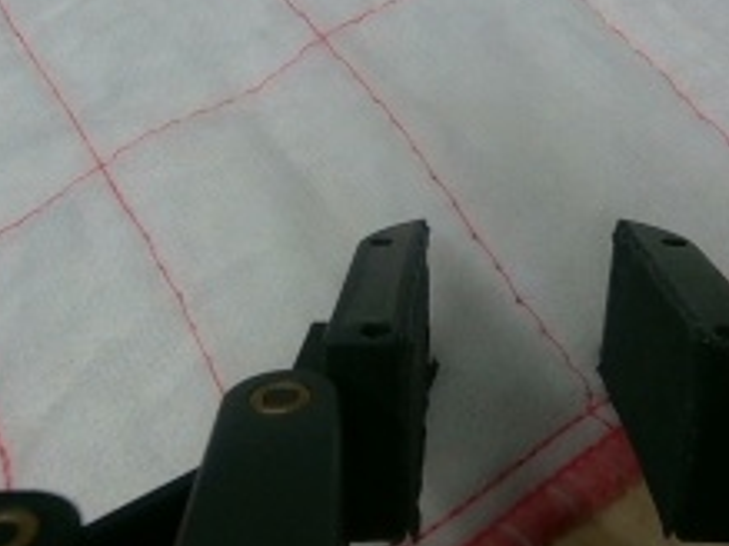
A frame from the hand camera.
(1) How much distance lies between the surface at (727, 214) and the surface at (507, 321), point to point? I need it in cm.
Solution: 4.2 cm
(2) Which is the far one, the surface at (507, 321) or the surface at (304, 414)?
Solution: the surface at (507, 321)
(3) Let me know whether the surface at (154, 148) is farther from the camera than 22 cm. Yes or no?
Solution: no
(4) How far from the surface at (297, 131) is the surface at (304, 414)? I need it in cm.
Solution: 7.6 cm
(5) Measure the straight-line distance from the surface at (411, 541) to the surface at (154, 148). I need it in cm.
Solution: 8.2 cm
